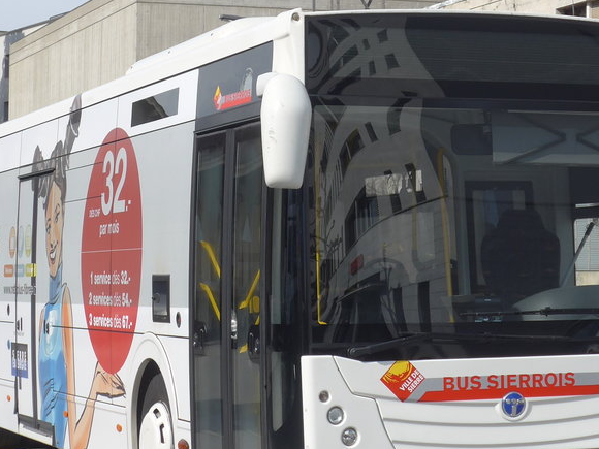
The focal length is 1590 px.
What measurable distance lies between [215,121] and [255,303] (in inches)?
54.4

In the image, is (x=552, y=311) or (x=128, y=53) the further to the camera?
(x=128, y=53)

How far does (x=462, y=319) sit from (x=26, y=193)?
21.2 feet

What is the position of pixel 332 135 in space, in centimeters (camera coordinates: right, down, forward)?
(17, -46, 831)

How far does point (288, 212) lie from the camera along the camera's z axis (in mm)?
8227

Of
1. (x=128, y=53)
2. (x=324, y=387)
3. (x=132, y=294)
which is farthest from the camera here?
(x=128, y=53)

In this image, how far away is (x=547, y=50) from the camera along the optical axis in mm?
8838

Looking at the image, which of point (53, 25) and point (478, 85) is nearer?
point (478, 85)

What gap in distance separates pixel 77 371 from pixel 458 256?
462 centimetres

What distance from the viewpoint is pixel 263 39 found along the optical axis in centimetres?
880

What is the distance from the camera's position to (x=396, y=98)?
27.8ft

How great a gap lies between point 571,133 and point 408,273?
128 centimetres

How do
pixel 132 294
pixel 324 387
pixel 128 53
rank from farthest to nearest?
pixel 128 53 > pixel 132 294 > pixel 324 387

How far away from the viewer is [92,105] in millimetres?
12096

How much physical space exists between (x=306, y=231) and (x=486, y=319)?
3.53 feet

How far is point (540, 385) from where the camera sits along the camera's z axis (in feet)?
27.6

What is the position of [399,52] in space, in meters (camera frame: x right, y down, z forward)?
(0.54, -0.93, 8.56)

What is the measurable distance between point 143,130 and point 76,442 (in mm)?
2690

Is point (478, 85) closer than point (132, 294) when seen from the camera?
Yes

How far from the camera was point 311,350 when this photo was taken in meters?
8.15

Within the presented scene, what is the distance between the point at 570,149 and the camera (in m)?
8.66

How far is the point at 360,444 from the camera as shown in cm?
816

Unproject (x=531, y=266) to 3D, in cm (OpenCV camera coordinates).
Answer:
(123, 23, 843)
